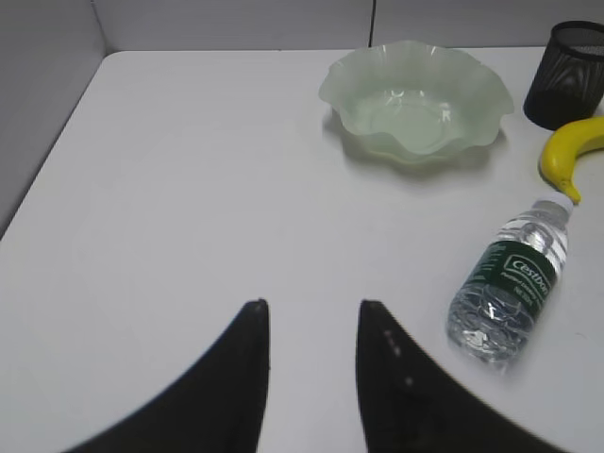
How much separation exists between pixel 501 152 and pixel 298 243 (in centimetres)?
26.9

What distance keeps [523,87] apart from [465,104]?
0.380ft

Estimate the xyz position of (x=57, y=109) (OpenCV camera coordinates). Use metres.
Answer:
(-0.299, -0.121, 0.571)

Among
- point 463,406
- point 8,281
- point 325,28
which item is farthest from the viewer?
point 325,28

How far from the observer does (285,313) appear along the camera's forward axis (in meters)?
0.398

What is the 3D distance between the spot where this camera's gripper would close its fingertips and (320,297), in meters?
0.292

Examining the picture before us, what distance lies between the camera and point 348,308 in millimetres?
401

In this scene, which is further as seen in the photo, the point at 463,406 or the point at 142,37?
the point at 142,37

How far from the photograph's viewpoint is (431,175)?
514mm

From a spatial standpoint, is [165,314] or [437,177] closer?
[165,314]

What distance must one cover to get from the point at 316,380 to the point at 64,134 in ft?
1.411

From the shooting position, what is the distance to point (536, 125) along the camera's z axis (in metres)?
0.572

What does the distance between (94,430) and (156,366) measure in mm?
58

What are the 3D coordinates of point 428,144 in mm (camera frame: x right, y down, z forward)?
(149, -75, 547)

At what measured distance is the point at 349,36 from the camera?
2.262 ft

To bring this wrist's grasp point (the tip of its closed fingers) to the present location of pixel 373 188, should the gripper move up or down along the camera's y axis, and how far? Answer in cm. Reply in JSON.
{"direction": "up", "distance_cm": 5.4}

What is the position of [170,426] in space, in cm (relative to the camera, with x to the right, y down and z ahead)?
(-1.9, 3.1, 6.7)

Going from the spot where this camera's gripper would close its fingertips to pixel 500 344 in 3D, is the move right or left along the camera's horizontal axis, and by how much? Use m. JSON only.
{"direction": "right", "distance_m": 0.144}

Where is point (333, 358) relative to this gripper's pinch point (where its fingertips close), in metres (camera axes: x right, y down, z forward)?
(0.023, 0.088, 0.250)

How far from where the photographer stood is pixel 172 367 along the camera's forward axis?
1.204 feet

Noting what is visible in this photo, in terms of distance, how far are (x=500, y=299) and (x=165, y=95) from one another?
1.587 ft

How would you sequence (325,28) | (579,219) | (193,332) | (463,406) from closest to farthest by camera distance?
1. (463,406)
2. (193,332)
3. (579,219)
4. (325,28)

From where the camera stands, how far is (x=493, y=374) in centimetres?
36.2

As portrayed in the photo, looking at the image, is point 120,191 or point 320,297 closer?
point 320,297

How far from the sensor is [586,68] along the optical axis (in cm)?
50.3

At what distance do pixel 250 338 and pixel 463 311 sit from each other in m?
0.296

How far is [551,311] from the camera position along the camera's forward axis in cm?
39.8
